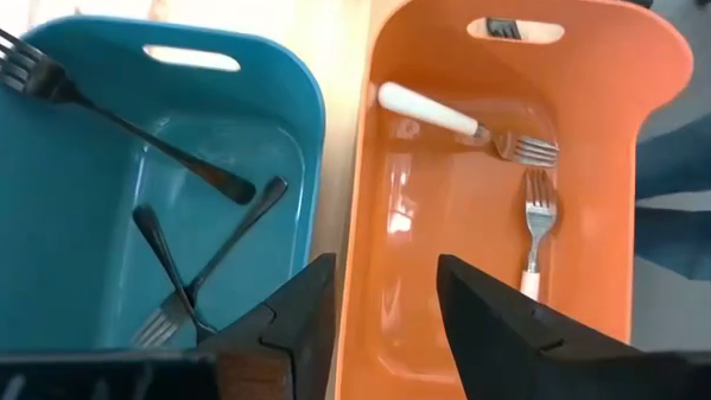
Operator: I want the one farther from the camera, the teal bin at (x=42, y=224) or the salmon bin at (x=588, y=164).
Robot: The salmon bin is further.
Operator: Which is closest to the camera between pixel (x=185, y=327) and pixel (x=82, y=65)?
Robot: Pixel (x=82, y=65) is in front.
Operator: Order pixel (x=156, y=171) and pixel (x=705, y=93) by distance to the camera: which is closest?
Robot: It's pixel (x=156, y=171).
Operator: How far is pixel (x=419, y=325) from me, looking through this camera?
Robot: Approximately 0.320 metres.
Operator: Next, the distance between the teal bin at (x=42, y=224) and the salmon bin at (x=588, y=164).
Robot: About 0.391 metres apart.
